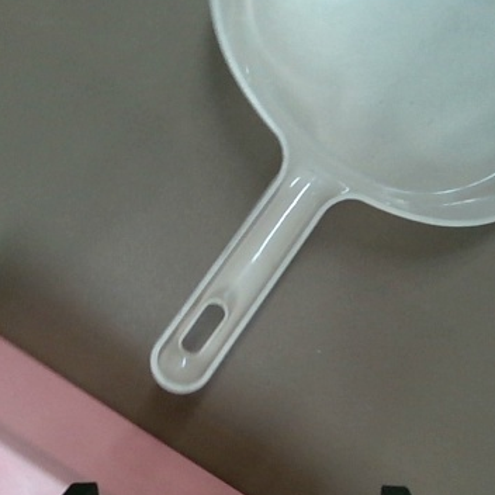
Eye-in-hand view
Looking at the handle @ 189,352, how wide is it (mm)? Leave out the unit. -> 30
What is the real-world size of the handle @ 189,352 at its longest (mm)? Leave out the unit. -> 129
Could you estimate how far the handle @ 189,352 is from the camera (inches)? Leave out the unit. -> 11.0
